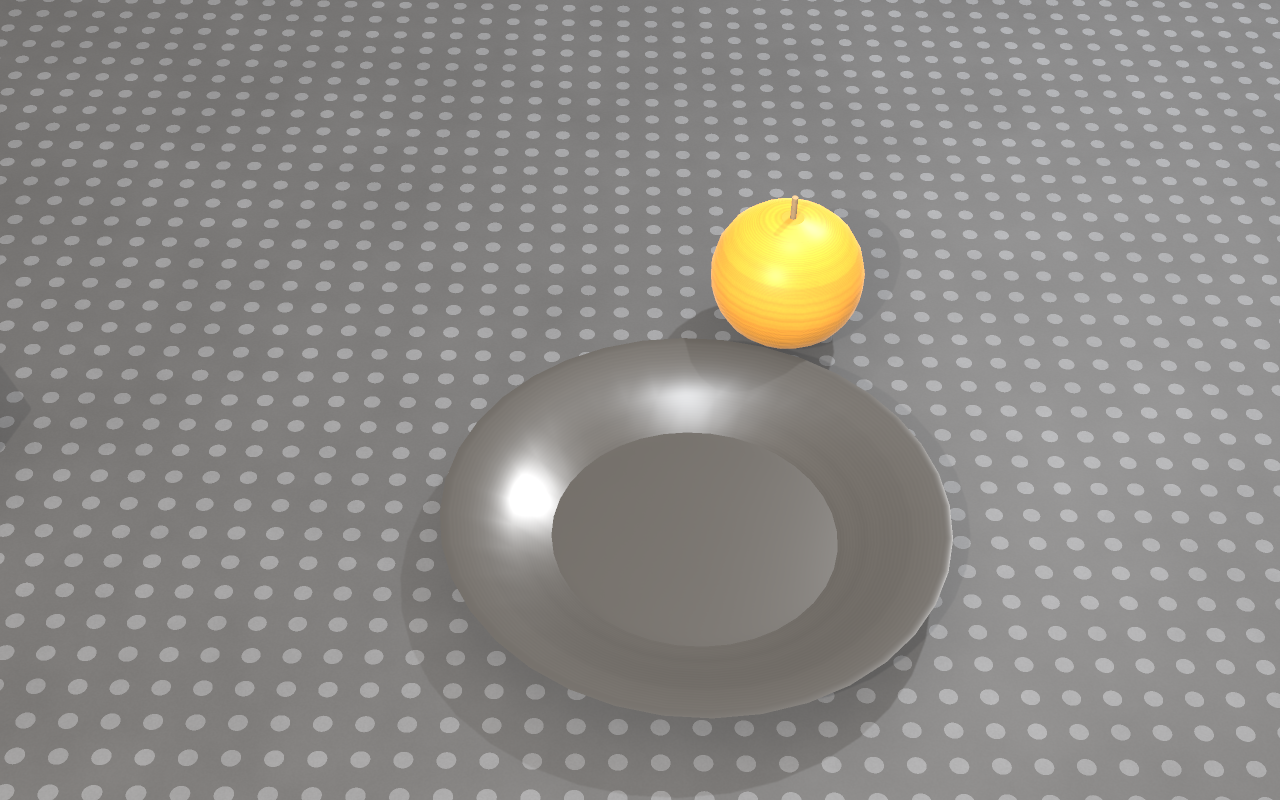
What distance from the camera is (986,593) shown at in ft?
2.117

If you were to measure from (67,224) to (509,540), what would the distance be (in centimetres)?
28.3

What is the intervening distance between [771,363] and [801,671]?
15.1cm

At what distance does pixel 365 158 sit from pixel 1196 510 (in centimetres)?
40.3

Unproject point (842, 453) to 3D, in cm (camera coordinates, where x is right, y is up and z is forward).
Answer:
(7.8, -2.1, 68.1)

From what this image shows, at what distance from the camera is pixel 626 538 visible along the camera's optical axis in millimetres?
655

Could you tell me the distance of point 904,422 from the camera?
0.709m

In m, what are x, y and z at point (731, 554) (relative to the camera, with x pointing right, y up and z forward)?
(0.034, -0.057, 0.651)

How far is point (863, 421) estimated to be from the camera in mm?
687

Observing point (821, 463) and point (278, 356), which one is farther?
point (278, 356)

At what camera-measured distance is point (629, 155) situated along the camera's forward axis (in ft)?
2.737

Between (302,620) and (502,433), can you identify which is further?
(502,433)

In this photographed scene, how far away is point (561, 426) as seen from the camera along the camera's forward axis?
2.253ft

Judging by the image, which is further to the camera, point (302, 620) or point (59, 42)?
point (59, 42)

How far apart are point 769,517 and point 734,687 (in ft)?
0.291

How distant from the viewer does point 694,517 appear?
2.177 feet

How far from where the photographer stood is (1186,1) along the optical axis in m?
0.945
